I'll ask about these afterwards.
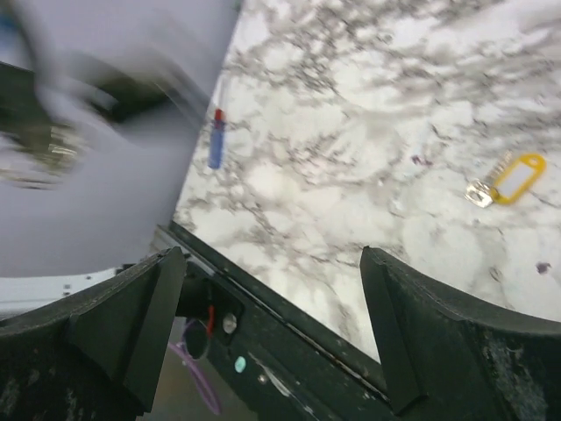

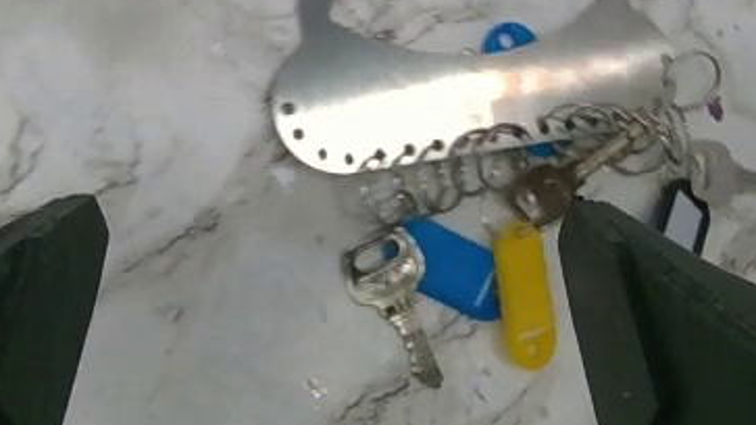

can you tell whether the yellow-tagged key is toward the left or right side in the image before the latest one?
Right
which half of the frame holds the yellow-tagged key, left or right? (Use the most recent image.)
Right
